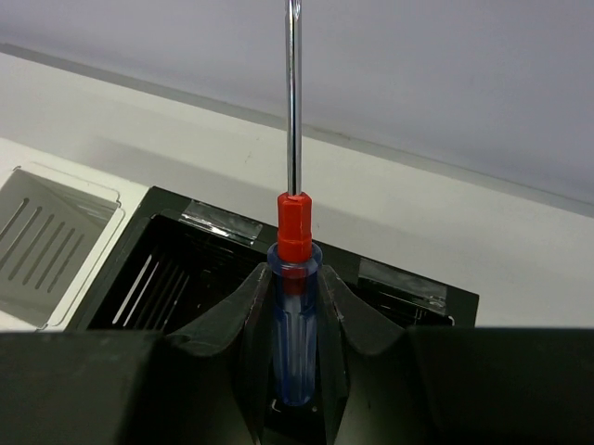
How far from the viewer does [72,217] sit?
0.896 ft

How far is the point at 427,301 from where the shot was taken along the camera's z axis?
18.1 cm

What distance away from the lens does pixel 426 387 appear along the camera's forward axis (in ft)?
0.099

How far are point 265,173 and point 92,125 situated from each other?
0.204 meters

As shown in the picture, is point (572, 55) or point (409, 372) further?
point (572, 55)

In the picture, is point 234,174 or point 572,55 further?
point 234,174

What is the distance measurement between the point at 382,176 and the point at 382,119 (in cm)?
5.6

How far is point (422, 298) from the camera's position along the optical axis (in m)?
0.181

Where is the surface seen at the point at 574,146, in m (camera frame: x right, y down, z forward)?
(0.236, -0.062, 0.304)

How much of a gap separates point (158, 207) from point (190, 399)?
17.6cm

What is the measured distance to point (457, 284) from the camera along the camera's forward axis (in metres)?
0.312

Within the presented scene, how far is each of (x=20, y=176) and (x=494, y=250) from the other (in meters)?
0.365

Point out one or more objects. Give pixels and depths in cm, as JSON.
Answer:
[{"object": "black container", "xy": [158, 209], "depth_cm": 20.6}, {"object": "white container", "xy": [45, 241], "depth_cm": 25.7}, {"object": "blue-handled screwdriver", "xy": [296, 226], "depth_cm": 11.9}]

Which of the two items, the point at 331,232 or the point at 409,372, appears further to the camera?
the point at 331,232

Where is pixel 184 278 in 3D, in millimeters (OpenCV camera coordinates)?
(-80, 42, 267)

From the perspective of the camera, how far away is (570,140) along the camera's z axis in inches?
11.79

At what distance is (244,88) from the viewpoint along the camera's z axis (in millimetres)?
389

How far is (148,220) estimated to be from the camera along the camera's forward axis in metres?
0.203
